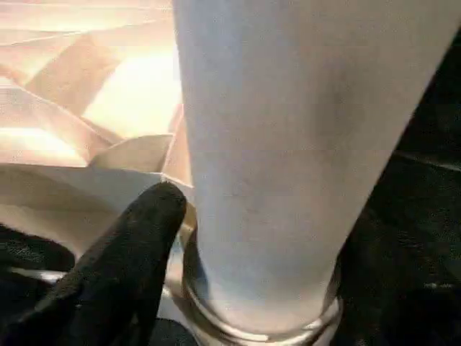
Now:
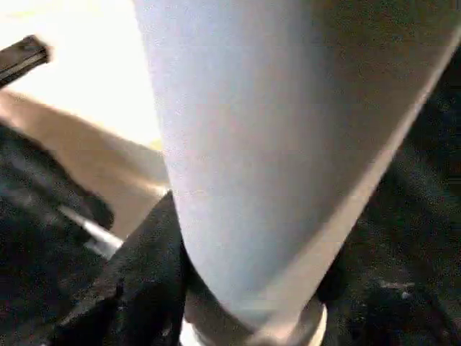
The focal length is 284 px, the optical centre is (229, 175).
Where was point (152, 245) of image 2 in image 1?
on the gripper
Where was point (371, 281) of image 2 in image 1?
on the gripper
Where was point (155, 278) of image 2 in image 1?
on the gripper
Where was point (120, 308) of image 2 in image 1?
on the gripper
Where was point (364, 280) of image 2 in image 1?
on the gripper
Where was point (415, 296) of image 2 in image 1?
on the gripper
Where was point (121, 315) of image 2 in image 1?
on the gripper
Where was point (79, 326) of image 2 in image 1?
on the gripper
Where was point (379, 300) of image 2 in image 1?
on the gripper
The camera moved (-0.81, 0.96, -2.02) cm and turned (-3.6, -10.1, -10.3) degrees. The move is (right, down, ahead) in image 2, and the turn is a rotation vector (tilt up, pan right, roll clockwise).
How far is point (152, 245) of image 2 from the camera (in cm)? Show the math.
Match in image 1: it moves with the camera, so can't triangulate
Estimated depth: about 7.0 cm
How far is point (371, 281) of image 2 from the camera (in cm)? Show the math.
Match in image 1: it moves with the camera, so can't triangulate
Estimated depth: about 6.4 cm
